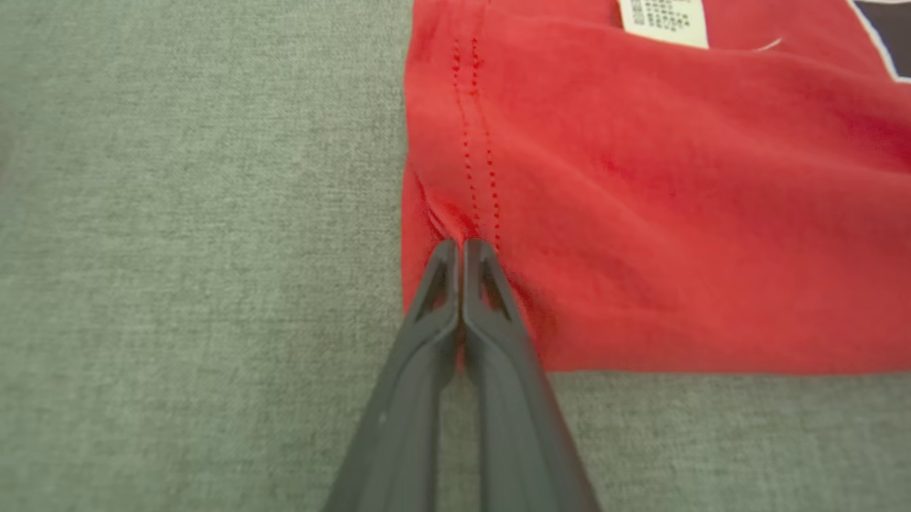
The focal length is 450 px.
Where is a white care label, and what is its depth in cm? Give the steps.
Location: (662, 15)
Opposite edges: (620, 12), (704, 22)
Span in pixels = √((704 - 620)² + (22 - 12)²) = 85 px
True span ≈ 2.7 cm
Depth = focal length × true span / span in pixels = 450 × 2.7 / 85 = 14.3 cm
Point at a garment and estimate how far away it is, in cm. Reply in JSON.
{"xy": [752, 200], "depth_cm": 10.9}
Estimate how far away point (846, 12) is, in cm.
14.0
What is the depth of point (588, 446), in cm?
8.5
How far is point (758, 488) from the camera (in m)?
0.082
